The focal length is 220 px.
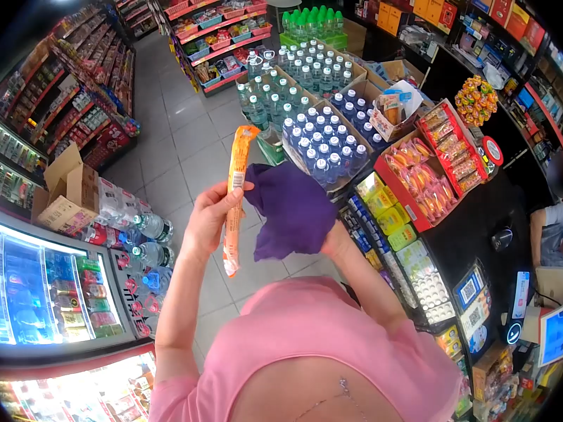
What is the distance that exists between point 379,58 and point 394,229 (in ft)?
6.18

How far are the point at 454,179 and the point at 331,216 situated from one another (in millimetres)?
475

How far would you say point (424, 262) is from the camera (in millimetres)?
550

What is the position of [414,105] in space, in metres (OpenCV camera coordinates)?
(0.490, -0.387, 0.614)

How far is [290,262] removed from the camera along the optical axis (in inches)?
52.13

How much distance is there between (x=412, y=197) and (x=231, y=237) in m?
0.45

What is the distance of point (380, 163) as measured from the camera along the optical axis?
1.728ft

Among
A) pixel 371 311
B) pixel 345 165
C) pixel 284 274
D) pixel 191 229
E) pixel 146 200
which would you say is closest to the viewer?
pixel 191 229

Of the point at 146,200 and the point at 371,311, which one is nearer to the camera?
the point at 371,311

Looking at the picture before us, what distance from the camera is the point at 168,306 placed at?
11.27 inches

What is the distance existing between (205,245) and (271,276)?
3.496 ft

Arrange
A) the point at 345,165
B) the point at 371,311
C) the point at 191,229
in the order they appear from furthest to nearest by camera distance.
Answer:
1. the point at 345,165
2. the point at 371,311
3. the point at 191,229

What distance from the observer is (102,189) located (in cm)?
89.1

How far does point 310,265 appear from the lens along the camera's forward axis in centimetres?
133.2

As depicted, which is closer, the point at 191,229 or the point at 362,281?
the point at 191,229

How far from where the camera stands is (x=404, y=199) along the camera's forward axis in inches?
20.38

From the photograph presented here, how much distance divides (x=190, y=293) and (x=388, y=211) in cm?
59.0

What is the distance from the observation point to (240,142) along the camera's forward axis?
0.933 ft

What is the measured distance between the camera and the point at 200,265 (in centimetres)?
29.9

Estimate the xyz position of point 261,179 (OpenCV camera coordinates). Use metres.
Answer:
(-0.034, -0.054, 0.366)

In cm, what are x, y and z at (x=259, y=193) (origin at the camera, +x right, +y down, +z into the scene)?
(-3.8, -3.0, 37.1)

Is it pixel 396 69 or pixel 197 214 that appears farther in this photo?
pixel 396 69

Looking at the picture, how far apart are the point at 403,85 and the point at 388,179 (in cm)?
41.5
